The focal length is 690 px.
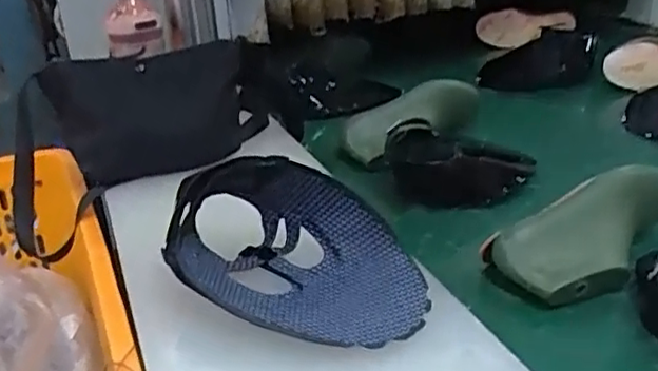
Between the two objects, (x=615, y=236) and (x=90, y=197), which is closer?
(x=615, y=236)

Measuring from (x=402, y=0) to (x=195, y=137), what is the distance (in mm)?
651

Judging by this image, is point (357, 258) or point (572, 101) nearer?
point (357, 258)

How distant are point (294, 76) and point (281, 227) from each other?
22.07 inches

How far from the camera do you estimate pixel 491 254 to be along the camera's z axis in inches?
26.13

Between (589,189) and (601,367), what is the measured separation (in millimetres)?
184

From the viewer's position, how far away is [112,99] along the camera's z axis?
863 mm

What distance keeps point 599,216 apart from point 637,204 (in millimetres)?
59

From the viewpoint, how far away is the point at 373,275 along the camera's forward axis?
0.592 meters

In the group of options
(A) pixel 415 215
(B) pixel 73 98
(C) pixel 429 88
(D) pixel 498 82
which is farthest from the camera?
(D) pixel 498 82

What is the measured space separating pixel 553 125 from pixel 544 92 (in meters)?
0.062

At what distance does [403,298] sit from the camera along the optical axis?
1.844ft

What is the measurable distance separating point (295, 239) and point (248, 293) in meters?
0.093

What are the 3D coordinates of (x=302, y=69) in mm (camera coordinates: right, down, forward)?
(-46, -198, 1172)

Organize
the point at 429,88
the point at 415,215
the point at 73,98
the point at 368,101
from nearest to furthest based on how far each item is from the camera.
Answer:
the point at 415,215 < the point at 73,98 < the point at 429,88 < the point at 368,101

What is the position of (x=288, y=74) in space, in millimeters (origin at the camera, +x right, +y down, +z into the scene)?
(-69, -189, 1167)

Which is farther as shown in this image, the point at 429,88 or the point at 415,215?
the point at 429,88

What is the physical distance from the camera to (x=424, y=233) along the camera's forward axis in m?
0.762

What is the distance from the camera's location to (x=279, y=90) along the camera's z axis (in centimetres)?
119.7

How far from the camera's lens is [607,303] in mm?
616

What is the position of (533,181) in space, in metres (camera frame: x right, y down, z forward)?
(0.249, -0.005, 0.841)

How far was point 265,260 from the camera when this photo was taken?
2.014ft

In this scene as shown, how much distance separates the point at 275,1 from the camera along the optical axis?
1234mm
